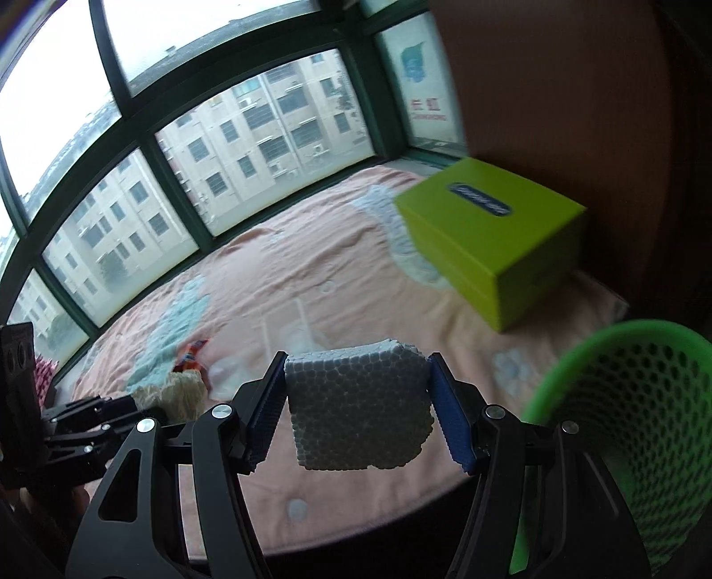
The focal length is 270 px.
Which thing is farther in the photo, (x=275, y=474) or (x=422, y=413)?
(x=275, y=474)

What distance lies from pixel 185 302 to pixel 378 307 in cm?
48.0

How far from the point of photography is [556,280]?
0.789ft

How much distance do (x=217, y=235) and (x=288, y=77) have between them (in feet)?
1.664

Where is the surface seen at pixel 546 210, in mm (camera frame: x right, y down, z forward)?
(184, -76, 215)

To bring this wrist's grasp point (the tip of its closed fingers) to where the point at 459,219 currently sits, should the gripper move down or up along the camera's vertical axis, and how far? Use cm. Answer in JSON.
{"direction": "up", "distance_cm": 10.7}

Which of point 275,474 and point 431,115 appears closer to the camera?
point 275,474

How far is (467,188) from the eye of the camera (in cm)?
29.6

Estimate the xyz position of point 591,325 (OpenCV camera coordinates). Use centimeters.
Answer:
(24.0, 3.9, 20.5)

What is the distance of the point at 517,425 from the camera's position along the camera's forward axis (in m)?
0.066

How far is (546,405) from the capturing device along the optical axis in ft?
0.528

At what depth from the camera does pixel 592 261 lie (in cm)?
23.7

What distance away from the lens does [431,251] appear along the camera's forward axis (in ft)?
1.081

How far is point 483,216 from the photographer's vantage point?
25.0cm

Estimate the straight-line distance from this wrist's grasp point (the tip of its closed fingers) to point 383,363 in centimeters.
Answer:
2.5

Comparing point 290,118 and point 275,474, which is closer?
point 275,474

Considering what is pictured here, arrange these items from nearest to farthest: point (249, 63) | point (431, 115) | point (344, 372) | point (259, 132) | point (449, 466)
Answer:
1. point (344, 372)
2. point (449, 466)
3. point (249, 63)
4. point (259, 132)
5. point (431, 115)

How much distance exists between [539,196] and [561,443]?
0.861 ft

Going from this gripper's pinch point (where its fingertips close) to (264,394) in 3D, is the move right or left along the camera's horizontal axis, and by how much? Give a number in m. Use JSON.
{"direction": "left", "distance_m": 0.034}

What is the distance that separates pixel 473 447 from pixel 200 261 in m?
0.798

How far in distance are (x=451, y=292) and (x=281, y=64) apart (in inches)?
28.19

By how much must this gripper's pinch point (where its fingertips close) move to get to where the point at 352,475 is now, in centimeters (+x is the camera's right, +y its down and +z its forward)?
(-0.7, 12.7, 7.1)

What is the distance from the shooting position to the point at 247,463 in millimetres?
61

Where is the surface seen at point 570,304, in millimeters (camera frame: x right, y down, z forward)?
(230, 18, 232)

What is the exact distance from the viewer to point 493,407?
0.076 m

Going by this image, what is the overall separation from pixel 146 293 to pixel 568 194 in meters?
1.037

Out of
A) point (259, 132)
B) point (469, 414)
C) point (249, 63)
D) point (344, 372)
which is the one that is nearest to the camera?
point (469, 414)
